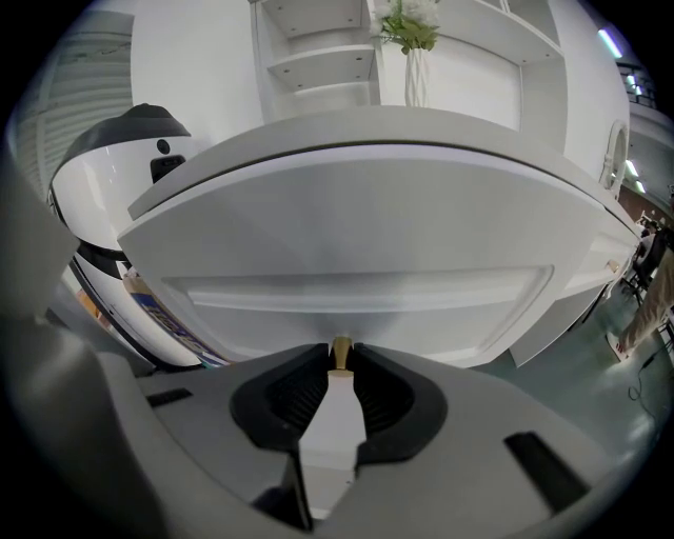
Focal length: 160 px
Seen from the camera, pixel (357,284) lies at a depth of 9.7 cm.
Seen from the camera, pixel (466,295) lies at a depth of 9.2 cm.
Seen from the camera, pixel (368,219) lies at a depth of 7.6 cm.
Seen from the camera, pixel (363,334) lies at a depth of 11.2 cm.
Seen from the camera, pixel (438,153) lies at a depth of 4.5 cm.
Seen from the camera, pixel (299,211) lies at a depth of 7.6 cm.
